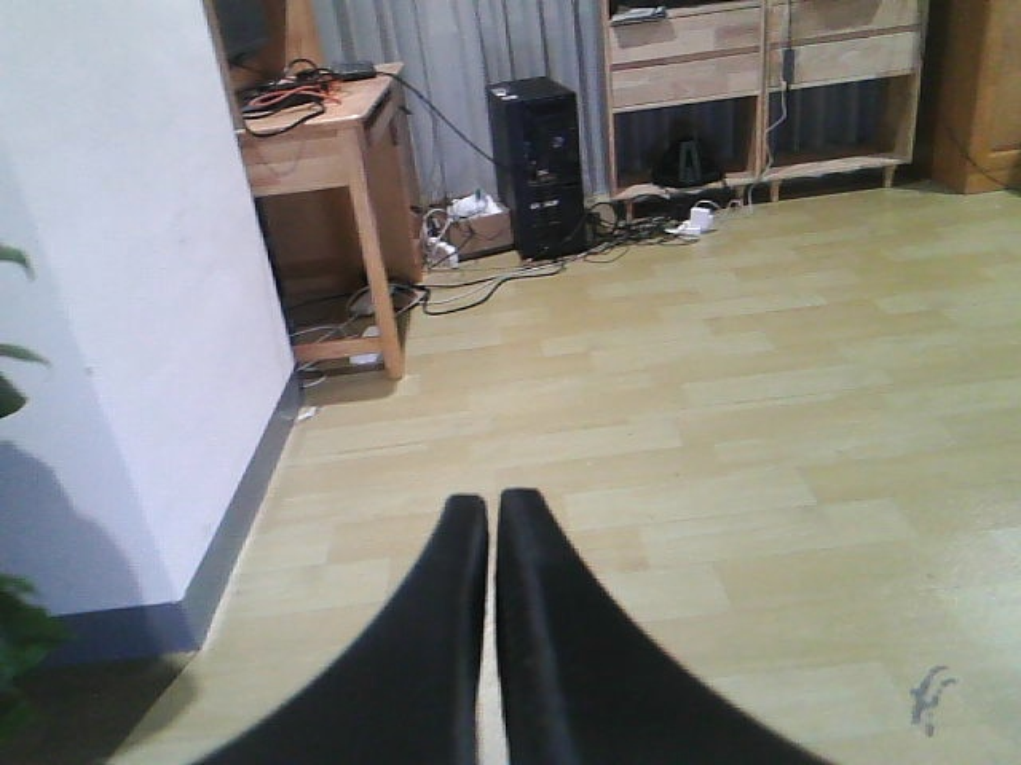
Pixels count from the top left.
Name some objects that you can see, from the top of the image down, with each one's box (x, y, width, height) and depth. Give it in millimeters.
1. wooden shelf unit: [605, 0, 322, 199], 2929 mm
2. gray curtain: [316, 0, 292, 202], 3330 mm
3. wooden cabinet: [930, 0, 91, 193], 2879 mm
4. wooden cabinet: [605, 0, 161, 194], 2958 mm
5. wooden desk: [239, 75, 182, 304], 2001 mm
6. black computer tower: [488, 76, 97, 184], 2725 mm
7. black bag: [651, 137, 72, 51], 3136 mm
8. white power adapter: [688, 206, 25, 28], 2992 mm
9. white power adapter: [428, 237, 31, 31], 3028 mm

